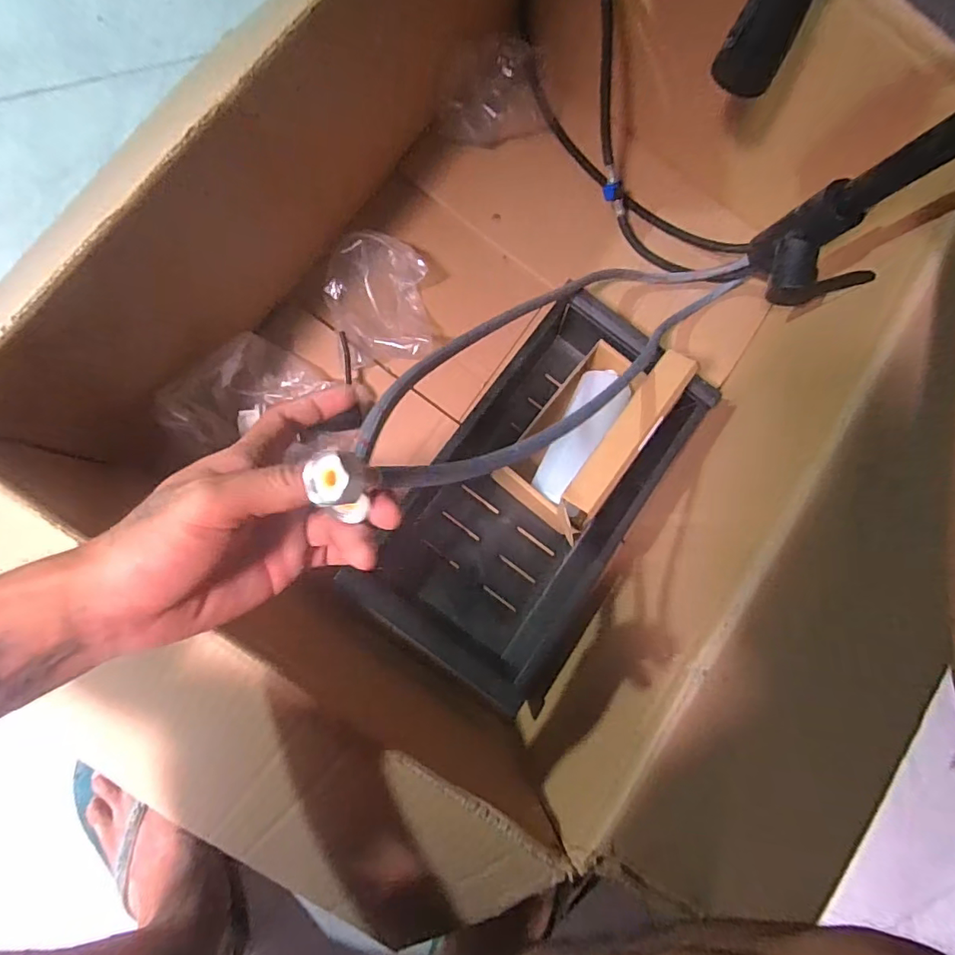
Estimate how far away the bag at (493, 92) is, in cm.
56.0
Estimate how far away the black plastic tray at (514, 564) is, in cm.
53.5
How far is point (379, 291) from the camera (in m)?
0.52
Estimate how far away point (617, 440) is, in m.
0.46
